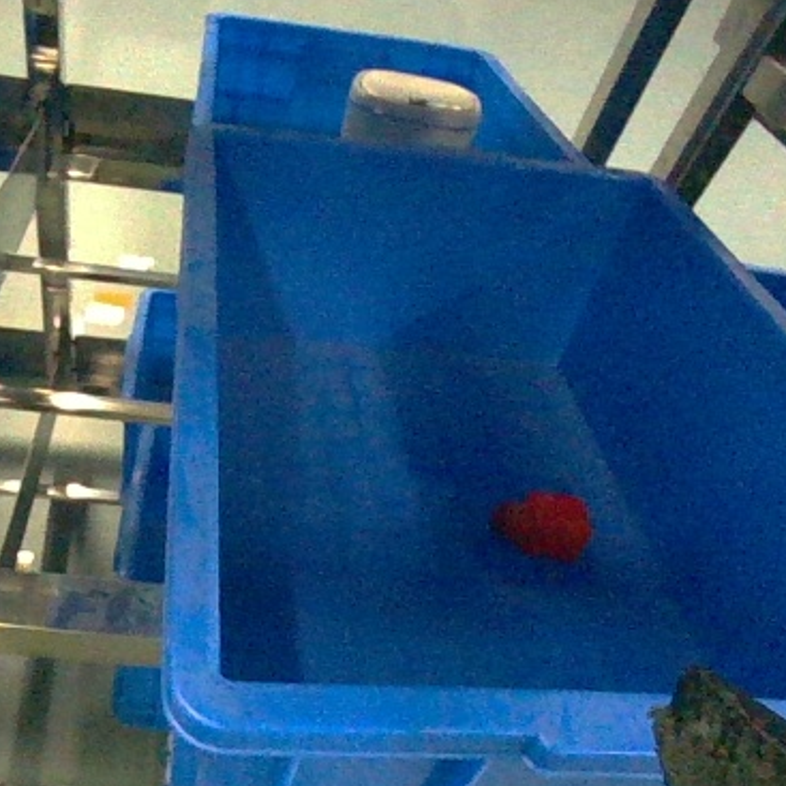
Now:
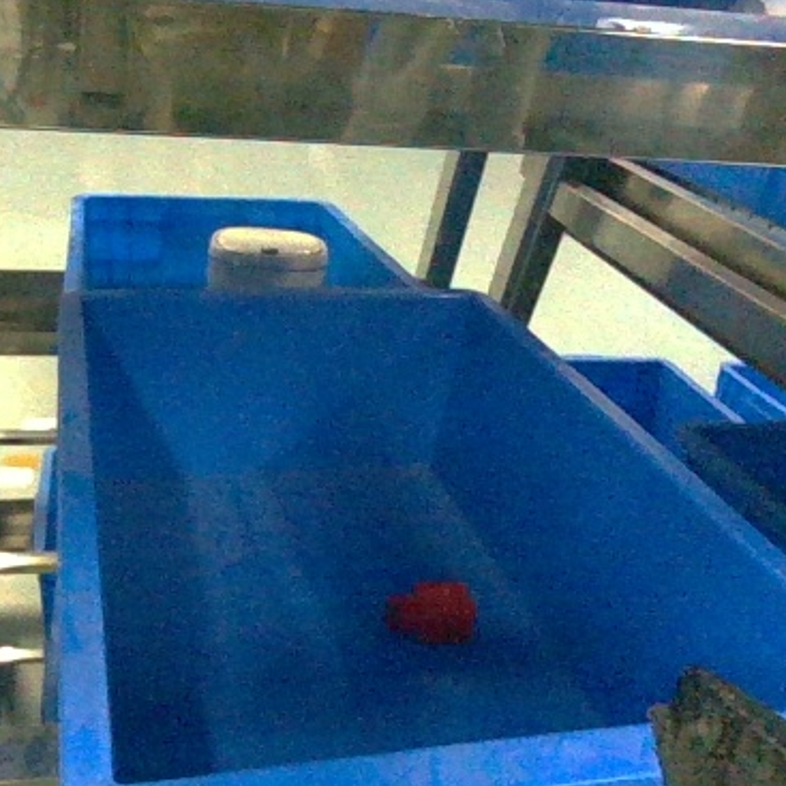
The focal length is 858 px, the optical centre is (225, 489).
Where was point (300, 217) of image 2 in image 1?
[455, 66]
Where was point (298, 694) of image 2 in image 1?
[390, 589]
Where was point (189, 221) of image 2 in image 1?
[329, 57]
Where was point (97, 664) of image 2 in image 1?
[209, 545]
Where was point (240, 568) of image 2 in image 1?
[343, 448]
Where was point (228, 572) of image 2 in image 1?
[329, 450]
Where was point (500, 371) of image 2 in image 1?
[663, 271]
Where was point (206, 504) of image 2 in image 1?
[314, 374]
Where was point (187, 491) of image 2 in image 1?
[295, 357]
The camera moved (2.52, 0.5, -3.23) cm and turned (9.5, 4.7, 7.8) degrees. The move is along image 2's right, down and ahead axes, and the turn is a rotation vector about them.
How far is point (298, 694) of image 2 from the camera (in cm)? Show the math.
Same point in image 1: (390, 589)
Lens distortion: small
With the camera's turn undone = (390, 589) rotated by (-9.5, -4.7, -7.8) degrees = (344, 715)
Shift in x = 344 − 298 = 46 px
Pixels from centre = 344 − 225 = 119 px
Depth = (focal length × move right − pixels from centre × move ahead) / shift = (858 × 2.52 − 119 × (-3.23)) / 46 = (2162.16 − (-384.37)) / 46 = 2546.53 / 46 = 55.4 cm
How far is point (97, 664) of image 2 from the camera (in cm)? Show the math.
Same point in image 1: (209, 545)
Lens distortion: small
With the camera's turn undone = (209, 545) rotated by (-9.5, -4.7, -7.8) degrees = (155, 698)
Shift in x = 155 − 97 = 58 px
Pixels from centre = 155 − 225 = -70 px
Depth = (focal length × move right − pixels from centre × move ahead) / shift = (858 × 2.52 − (-70) × (-3.23)) / 58 = (2162.16 − 226.1) / 58 = 1936.06 / 58 = 33.4 cm
